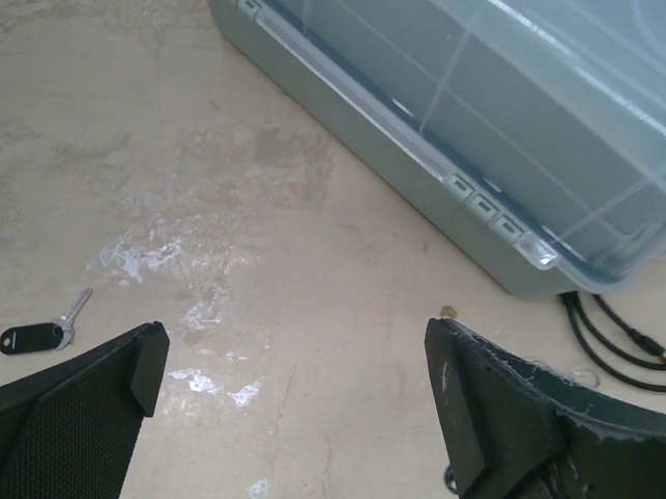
- camera depth of point [471, 399]: 11.3 centimeters.
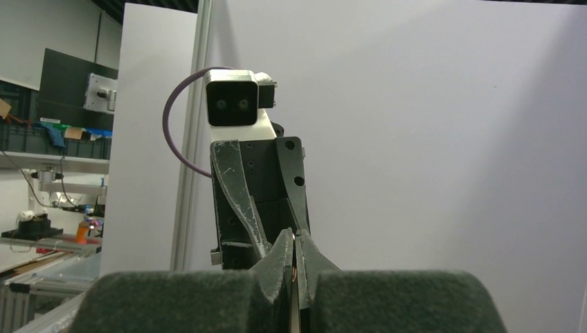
- camera depth of point [57, 173]: 104.1 centimeters.
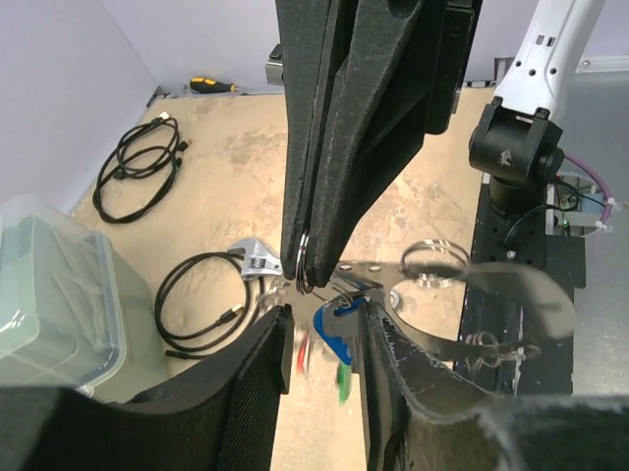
- camera depth of point [453, 335]: 45.7 centimeters.
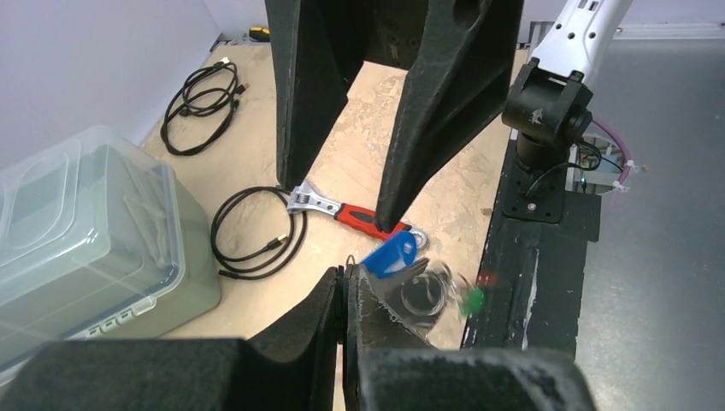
- camera depth of point [452, 105]: 13.3 centimeters.
